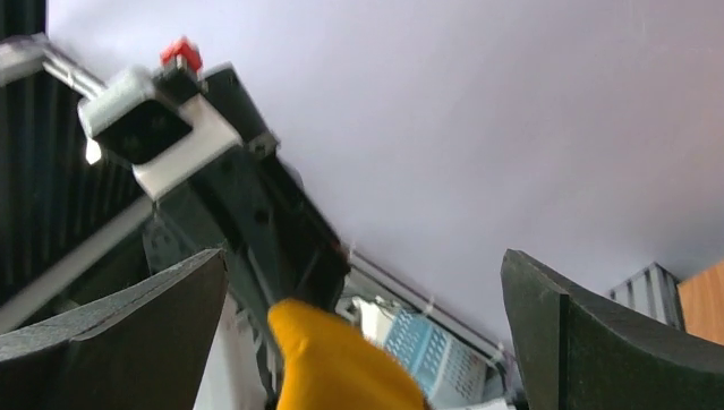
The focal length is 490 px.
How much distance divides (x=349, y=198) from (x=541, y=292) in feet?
2.110

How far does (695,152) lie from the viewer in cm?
52.1

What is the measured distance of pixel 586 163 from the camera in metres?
0.580

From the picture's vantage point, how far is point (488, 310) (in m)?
0.777

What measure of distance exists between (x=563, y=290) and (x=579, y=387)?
20 mm

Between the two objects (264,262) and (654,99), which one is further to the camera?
(654,99)

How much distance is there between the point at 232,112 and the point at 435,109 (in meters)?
0.344

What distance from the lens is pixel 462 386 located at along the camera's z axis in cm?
76.5

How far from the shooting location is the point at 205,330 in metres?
0.133

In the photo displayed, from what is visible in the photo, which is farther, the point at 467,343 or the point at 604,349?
the point at 467,343

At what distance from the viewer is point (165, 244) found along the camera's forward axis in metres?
0.353

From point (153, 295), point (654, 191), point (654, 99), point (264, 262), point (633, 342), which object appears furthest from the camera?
point (654, 191)

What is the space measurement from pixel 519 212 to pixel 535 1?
0.275 m

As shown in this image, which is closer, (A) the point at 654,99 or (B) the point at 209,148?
(B) the point at 209,148

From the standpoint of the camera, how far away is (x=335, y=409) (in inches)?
7.52

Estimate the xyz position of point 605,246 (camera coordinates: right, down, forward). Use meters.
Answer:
(0.324, 0.055, 0.633)

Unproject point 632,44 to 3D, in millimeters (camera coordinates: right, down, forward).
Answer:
(281, -166, 487)

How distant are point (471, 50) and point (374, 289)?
411mm

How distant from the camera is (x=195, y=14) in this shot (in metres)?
0.658

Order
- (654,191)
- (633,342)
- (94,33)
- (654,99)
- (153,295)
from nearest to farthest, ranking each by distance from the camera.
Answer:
(633,342) < (153,295) < (654,99) < (654,191) < (94,33)

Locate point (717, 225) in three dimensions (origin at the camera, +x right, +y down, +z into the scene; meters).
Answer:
(0.423, 0.025, 0.557)

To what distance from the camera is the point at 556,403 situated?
10.0 cm

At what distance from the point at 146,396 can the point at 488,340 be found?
2.522 ft
